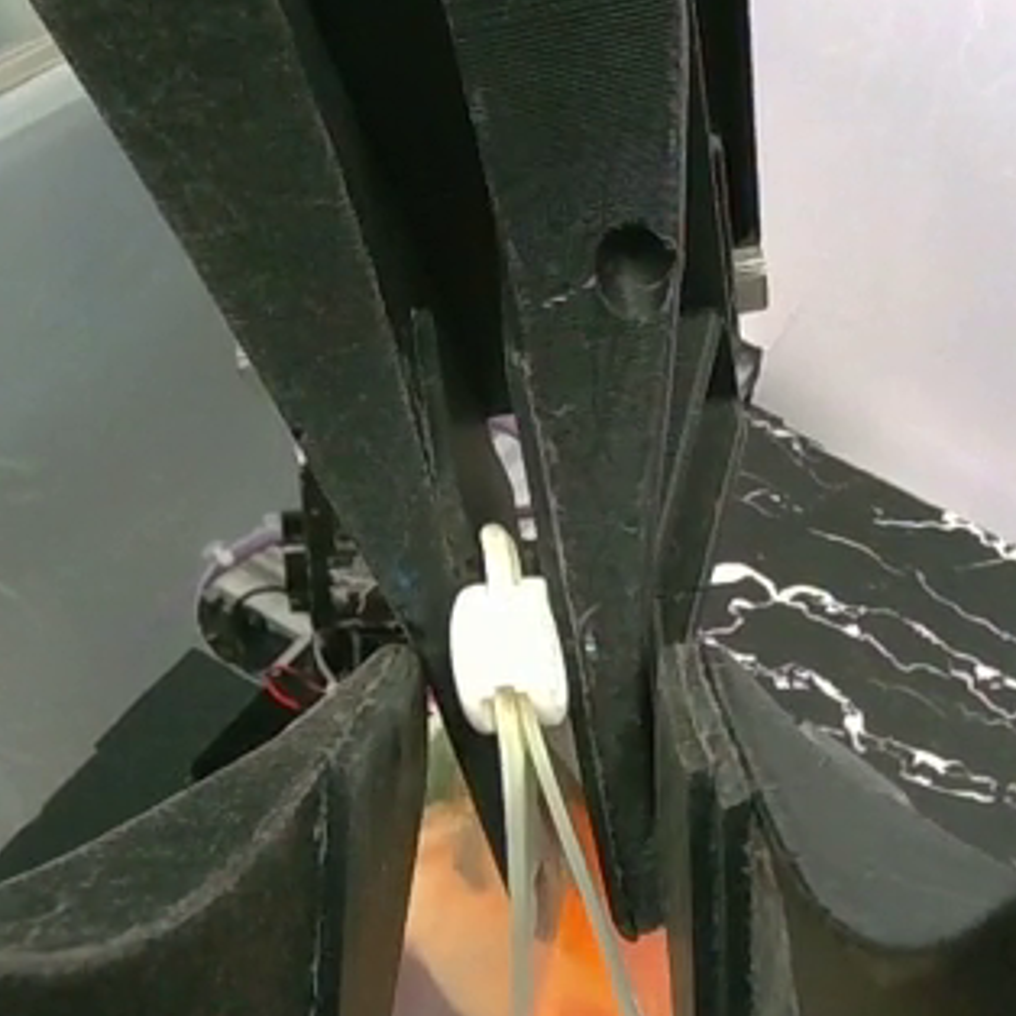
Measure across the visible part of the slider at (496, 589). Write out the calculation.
True span ≈ 1.8 cm
Edges: (488, 528), (511, 692)
Span in pixels = √((511 - 488)² + (692 - 528)²) = 166 px
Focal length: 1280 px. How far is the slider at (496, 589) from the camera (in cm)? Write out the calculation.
Depth = focal length · true span / span in pixels = 1280 · 1.8 / 166 = 13.9 cm
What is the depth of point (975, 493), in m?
0.720
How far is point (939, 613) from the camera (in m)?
0.665
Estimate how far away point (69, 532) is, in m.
0.627
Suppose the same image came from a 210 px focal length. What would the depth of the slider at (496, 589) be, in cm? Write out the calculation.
Depth = focal length · true span / span in pixels = 210 · 1.8 / 166 = 2.3 cm
